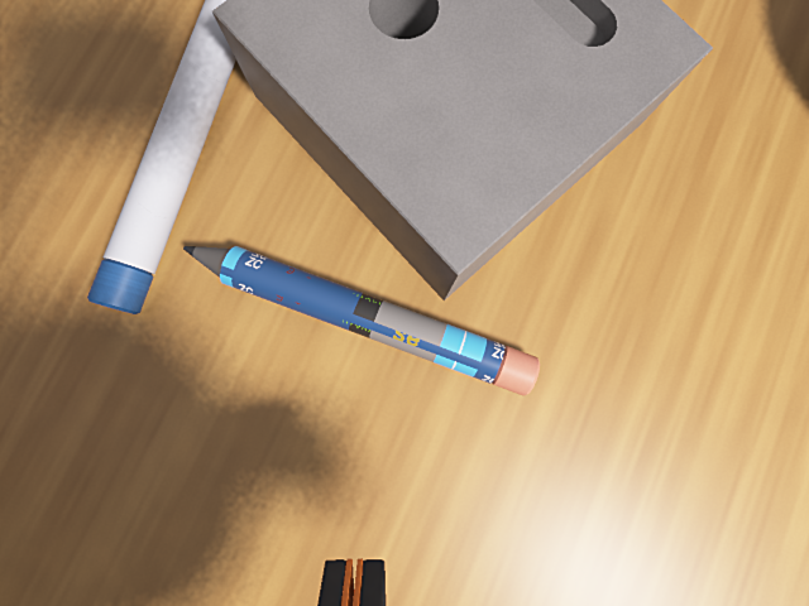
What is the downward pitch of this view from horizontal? Roughly 81°.
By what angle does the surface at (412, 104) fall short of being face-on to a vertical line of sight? Roughly 0°.
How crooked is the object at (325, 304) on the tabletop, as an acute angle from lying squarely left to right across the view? Roughly 20°.
